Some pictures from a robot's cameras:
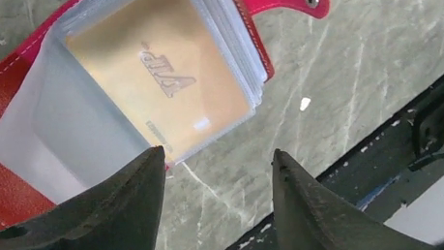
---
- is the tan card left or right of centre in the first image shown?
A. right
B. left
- B
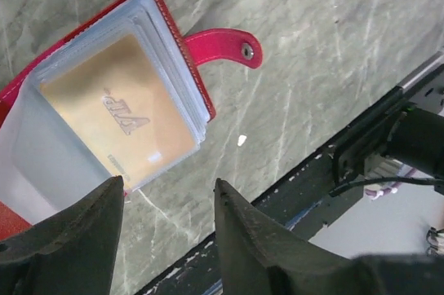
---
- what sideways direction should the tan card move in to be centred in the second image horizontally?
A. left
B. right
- B
